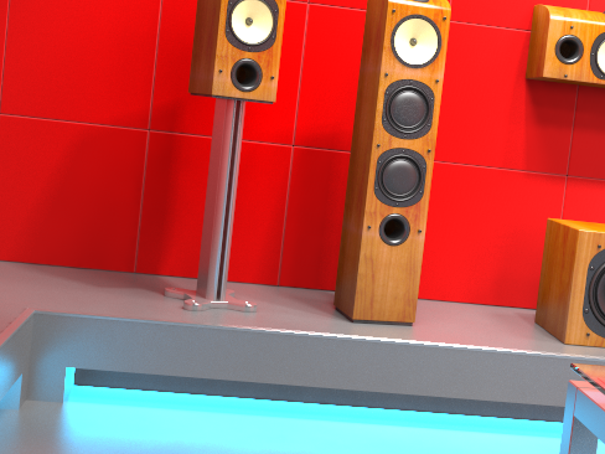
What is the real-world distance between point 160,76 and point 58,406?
1257 mm

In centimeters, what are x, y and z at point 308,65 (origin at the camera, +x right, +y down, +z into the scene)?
(2, -57, 384)

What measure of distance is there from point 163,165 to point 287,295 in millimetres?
628

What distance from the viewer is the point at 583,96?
3905mm

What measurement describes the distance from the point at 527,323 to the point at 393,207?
2.30 ft

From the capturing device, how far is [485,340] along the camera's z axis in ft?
10.9

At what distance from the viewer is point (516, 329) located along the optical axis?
355cm

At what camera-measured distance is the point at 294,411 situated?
326 centimetres

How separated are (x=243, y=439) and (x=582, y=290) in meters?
1.16

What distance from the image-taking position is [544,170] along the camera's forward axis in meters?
3.93

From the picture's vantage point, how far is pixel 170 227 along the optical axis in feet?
12.7

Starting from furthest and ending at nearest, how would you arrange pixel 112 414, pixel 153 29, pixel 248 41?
pixel 153 29 > pixel 248 41 > pixel 112 414

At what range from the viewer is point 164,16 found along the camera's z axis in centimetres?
379

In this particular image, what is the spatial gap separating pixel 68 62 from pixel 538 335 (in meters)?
1.82

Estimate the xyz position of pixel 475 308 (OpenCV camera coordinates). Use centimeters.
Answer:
(62, 29, 388)

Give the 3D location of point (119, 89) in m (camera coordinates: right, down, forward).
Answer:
(-0.62, -0.47, 3.81)

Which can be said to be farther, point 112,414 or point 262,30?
point 262,30

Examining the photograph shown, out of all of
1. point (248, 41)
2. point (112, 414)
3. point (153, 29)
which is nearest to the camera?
point (112, 414)

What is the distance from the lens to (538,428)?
332 centimetres

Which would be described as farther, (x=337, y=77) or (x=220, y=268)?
(x=337, y=77)

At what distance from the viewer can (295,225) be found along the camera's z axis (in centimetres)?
390

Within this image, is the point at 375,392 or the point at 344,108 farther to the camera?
the point at 344,108

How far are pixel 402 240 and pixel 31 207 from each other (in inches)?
52.0
